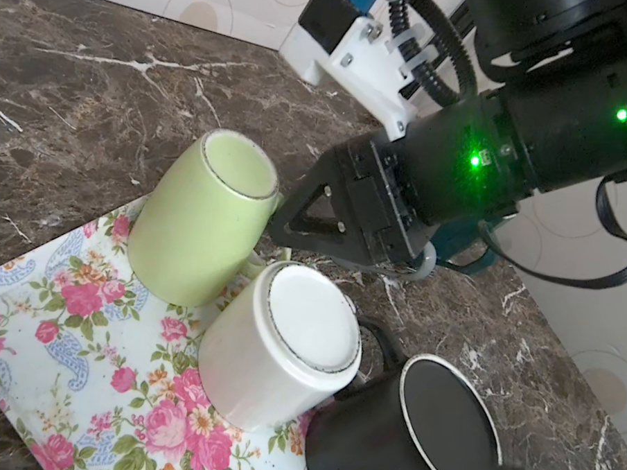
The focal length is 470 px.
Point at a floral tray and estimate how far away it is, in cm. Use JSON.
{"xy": [95, 391], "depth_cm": 28.0}
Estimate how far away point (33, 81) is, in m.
0.395
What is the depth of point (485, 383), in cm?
48.1
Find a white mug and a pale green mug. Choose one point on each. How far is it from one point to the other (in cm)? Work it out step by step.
White mug: at (283, 347), depth ≈ 26.6 cm
Pale green mug: at (203, 226), depth ≈ 29.6 cm
Gap across the image ≈ 8.1 cm
Depth gap = 29.6 - 26.6 = 3.0 cm
Straight-line distance = √(gap across the image² + depth gap²) = √(8.1² + 3.0²) = 8.6 cm
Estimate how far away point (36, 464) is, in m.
0.248
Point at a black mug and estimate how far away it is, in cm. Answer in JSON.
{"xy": [404, 448], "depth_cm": 26.3}
